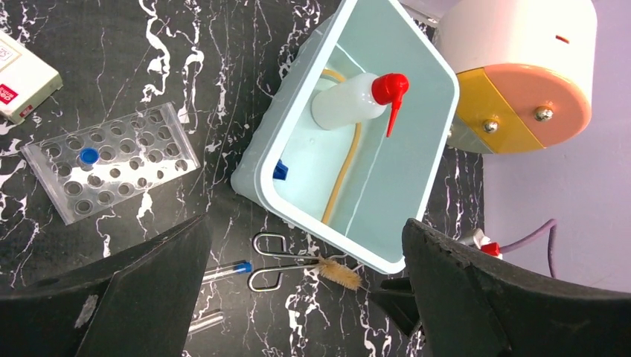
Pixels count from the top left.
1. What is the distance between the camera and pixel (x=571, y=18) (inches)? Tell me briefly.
Looks like 16.9 in.
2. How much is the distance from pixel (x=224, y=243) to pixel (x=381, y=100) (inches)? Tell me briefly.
The distance is about 10.2 in.
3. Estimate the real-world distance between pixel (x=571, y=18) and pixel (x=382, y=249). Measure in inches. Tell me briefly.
Straight line: 15.9 in.
